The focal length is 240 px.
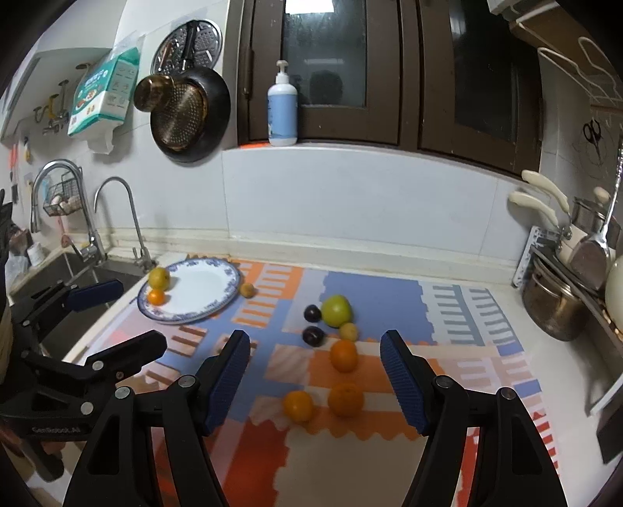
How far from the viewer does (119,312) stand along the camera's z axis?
350mm

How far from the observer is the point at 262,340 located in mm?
333

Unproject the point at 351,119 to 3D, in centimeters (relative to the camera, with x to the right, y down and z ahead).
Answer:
(7.5, -31.4, 43.3)

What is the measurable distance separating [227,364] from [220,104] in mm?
479

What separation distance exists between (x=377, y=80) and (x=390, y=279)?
0.428 meters

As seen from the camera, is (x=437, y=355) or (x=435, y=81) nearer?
(x=437, y=355)

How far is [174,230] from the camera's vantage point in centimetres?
56.1

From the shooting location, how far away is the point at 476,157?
41.1 centimetres

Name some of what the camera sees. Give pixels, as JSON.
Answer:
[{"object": "dark cabinet door", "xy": [323, 51]}]

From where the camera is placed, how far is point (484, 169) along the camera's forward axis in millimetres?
401

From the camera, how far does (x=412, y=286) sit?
1.490 feet

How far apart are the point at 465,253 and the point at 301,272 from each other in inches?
14.67

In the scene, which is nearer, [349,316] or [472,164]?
[349,316]

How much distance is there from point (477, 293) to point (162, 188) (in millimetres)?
788

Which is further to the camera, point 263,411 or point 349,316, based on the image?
point 349,316

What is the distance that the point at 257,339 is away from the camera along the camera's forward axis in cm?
33.4

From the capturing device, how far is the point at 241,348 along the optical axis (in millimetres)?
105

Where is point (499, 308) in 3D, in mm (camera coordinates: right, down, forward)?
(371, 81, 375)
